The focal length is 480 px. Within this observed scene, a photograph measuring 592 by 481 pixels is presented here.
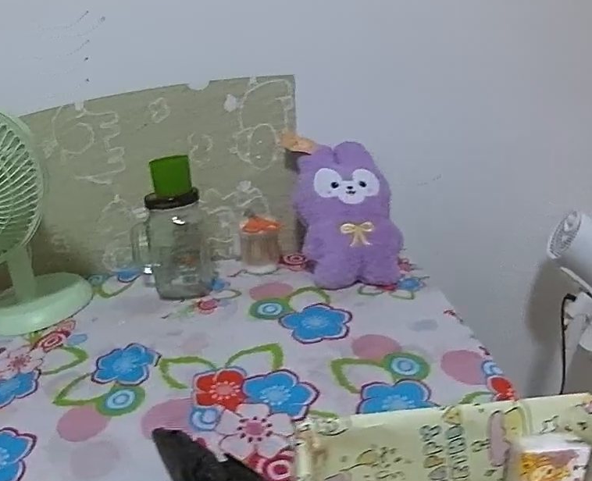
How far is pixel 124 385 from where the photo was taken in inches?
17.44

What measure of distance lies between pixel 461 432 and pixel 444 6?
0.670 meters

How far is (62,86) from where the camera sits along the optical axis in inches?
25.65

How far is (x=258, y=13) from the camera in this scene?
26.07 inches

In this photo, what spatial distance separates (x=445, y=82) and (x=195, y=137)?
40.0 centimetres

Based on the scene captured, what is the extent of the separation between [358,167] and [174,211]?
0.875ft

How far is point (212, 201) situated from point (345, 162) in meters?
0.212

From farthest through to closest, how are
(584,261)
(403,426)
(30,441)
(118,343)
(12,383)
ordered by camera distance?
1. (584,261)
2. (118,343)
3. (12,383)
4. (30,441)
5. (403,426)

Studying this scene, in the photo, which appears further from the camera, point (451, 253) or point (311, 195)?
point (451, 253)

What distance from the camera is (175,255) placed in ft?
1.993

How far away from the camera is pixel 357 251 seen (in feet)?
2.065

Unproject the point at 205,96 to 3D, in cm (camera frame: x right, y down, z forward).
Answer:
(-12.7, -22.0, 69.1)

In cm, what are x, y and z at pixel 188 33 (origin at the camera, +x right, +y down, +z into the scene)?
(-14.3, -31.4, 65.8)

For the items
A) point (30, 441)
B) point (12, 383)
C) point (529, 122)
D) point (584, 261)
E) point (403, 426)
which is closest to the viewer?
point (403, 426)

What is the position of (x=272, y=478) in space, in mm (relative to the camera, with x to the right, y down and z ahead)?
(-15, 174, 324)

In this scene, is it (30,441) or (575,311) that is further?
(575,311)

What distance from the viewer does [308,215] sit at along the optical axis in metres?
0.668

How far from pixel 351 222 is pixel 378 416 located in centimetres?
41.0

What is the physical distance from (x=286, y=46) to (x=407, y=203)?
1.016 ft

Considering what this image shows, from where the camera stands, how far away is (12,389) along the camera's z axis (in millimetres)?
439

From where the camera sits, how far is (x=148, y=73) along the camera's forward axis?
66.8 centimetres

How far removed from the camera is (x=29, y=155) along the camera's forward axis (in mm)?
489

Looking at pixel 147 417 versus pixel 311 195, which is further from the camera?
pixel 311 195
